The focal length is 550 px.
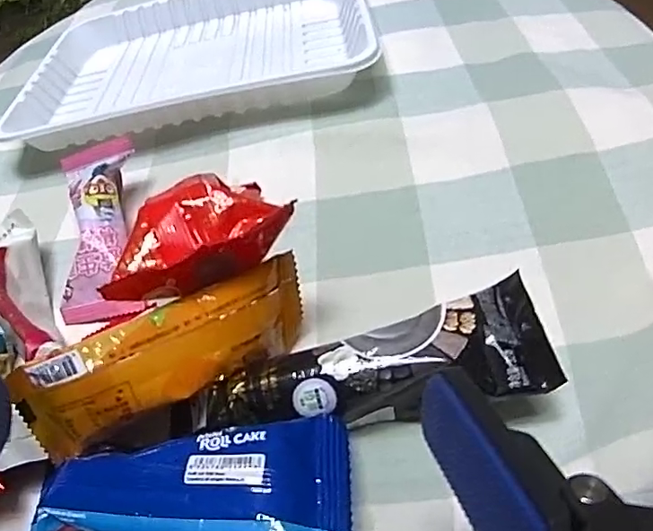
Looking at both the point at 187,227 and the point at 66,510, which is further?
the point at 187,227

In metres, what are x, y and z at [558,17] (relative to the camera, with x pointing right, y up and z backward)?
(0.189, 0.183, -0.369)

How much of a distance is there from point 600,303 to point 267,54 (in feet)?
0.978

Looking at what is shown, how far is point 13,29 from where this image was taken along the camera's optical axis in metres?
1.834

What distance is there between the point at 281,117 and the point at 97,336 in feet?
0.674

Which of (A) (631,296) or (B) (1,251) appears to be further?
(B) (1,251)

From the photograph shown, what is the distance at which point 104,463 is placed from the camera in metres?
0.176

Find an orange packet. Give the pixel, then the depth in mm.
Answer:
(159, 355), 182 mm

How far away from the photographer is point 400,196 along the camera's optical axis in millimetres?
283

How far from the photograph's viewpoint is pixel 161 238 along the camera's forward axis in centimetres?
20.0

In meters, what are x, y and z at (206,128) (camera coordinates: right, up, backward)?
(-0.077, 0.090, -0.347)

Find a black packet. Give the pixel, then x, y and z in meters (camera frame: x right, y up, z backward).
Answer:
[437, 346], at (0.039, -0.028, -0.188)

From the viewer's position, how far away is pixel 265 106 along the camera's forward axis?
1.126 ft

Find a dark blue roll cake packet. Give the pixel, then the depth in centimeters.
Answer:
[204, 490], 16.0 centimeters

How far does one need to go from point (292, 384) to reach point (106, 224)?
0.461 feet

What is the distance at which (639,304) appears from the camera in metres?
0.216

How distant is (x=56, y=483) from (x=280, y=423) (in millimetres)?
87

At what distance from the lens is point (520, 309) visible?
198mm

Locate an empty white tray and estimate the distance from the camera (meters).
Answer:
[204,59], 0.409 meters

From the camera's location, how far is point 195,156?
0.333 meters

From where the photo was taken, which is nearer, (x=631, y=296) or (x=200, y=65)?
(x=631, y=296)
